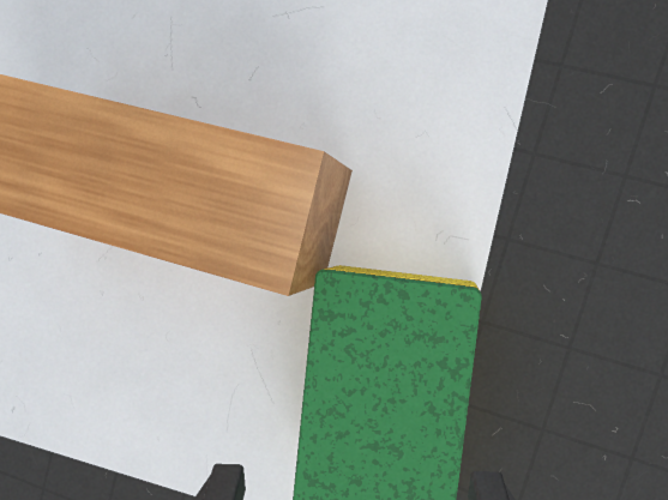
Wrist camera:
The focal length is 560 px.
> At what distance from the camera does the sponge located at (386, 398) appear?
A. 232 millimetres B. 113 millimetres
A. 232 millimetres
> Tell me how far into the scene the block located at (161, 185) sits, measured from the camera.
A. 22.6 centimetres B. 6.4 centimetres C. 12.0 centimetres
A. 22.6 centimetres
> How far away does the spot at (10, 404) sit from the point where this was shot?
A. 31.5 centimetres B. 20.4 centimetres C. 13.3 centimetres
A. 31.5 centimetres
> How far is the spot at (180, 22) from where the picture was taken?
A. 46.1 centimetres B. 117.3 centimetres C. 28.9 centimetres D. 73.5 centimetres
C. 28.9 centimetres
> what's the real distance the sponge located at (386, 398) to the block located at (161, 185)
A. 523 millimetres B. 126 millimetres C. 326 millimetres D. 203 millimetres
B. 126 millimetres
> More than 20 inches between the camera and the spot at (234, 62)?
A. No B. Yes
A. No
